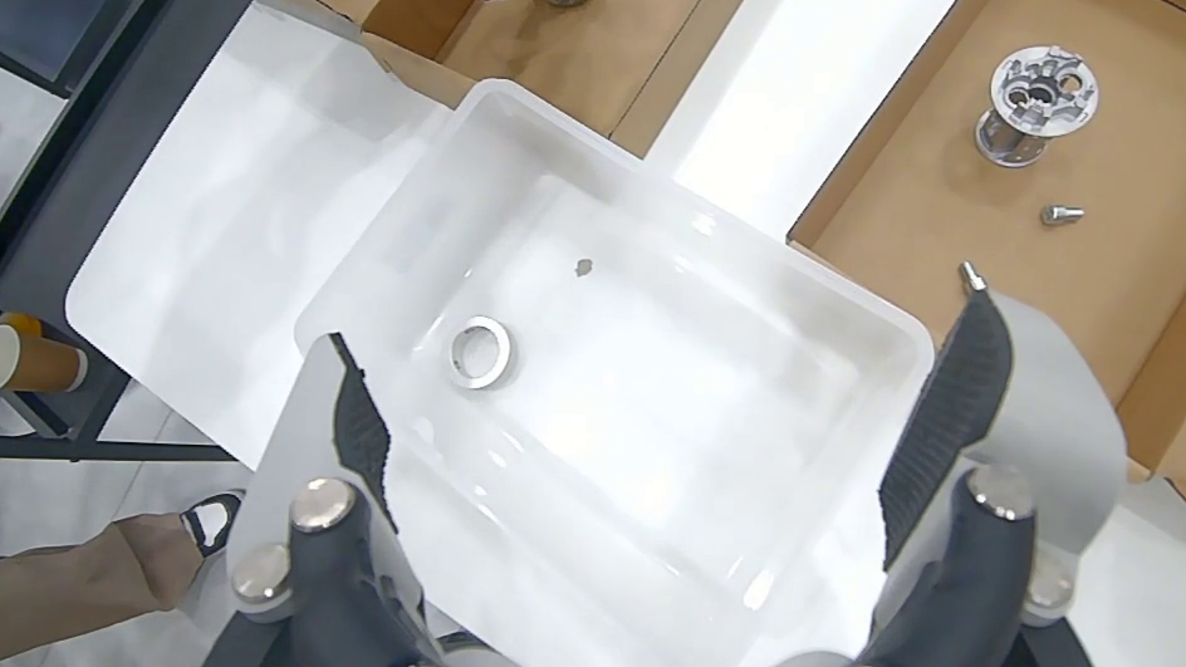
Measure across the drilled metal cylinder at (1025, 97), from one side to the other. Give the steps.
Physical span: about 5.4 cm
Opposite edges: (1000, 62), (1055, 138)
Span in the image = sqrt((1055 - 1000)^2 + (138 - 62)^2) = 94 px
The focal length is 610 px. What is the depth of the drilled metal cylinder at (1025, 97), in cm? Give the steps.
Depth = focal length * physical span / span in the image = 610 * 5.4 / 94 = 35.0 cm
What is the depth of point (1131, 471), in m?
0.284
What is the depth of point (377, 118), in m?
0.472
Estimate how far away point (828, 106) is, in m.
0.420
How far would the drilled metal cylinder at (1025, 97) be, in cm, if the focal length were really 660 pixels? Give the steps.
Depth = focal length * physical span / span in the image = 660 * 5.4 / 94 = 37.9 cm
